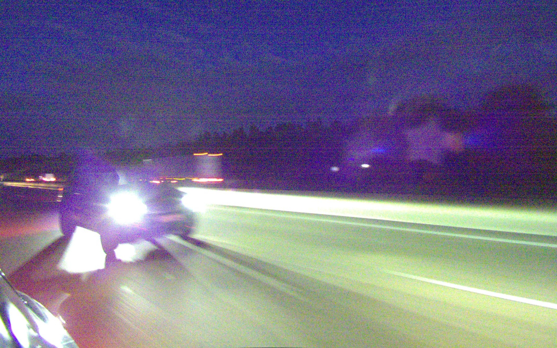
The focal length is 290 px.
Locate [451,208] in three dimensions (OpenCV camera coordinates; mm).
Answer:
(4941, 949, 8052)

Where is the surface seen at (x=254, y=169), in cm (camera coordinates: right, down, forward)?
(-331, -62, 4920)

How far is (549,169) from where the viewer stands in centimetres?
2915

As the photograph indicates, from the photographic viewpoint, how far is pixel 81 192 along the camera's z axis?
8422 millimetres

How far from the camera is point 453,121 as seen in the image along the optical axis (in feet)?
125

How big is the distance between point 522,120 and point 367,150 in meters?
16.3

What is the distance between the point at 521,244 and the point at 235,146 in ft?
165

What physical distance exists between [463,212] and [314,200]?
479cm

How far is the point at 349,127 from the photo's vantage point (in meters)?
46.5

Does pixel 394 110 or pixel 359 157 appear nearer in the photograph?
pixel 359 157

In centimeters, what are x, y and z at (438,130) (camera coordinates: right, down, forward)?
(2046, -518, 3606)

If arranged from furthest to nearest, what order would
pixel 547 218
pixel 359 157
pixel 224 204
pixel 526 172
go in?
pixel 359 157 → pixel 526 172 → pixel 224 204 → pixel 547 218

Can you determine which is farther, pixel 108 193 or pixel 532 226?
pixel 108 193

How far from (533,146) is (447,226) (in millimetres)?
33815

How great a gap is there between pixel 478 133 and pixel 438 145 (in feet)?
13.0

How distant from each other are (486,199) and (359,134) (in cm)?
3681

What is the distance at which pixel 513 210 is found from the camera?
7.19m

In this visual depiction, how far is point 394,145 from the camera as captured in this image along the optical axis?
116 ft

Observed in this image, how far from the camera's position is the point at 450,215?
7980 mm

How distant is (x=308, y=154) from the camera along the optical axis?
137 ft

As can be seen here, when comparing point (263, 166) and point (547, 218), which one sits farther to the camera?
point (263, 166)

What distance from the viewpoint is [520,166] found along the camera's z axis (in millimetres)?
30041

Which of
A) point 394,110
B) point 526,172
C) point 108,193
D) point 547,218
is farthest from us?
point 394,110
